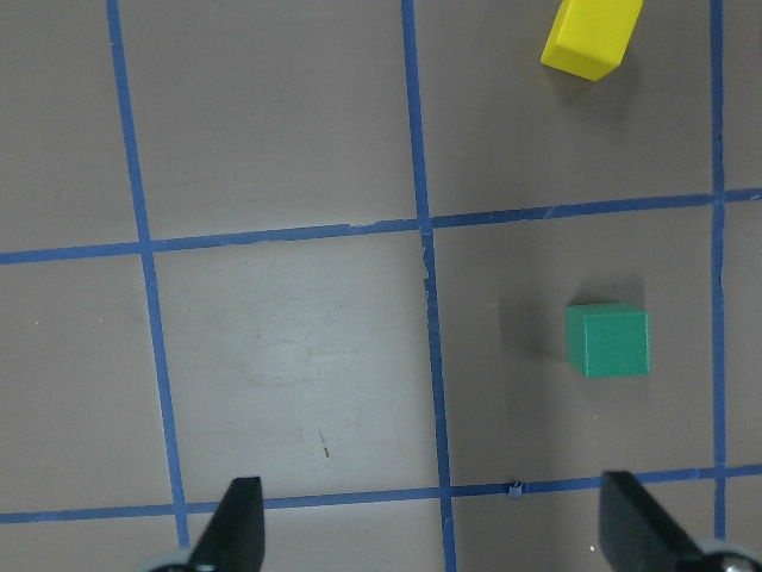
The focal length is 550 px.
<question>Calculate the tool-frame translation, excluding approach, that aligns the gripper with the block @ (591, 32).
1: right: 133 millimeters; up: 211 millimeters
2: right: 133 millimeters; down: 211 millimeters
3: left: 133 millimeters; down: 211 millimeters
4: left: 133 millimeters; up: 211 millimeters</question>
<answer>1</answer>
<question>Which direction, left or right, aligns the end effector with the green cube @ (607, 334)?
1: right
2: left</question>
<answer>1</answer>
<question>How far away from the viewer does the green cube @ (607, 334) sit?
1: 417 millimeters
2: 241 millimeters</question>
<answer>1</answer>
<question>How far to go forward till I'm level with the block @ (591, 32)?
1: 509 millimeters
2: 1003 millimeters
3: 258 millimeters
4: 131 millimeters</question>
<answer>3</answer>
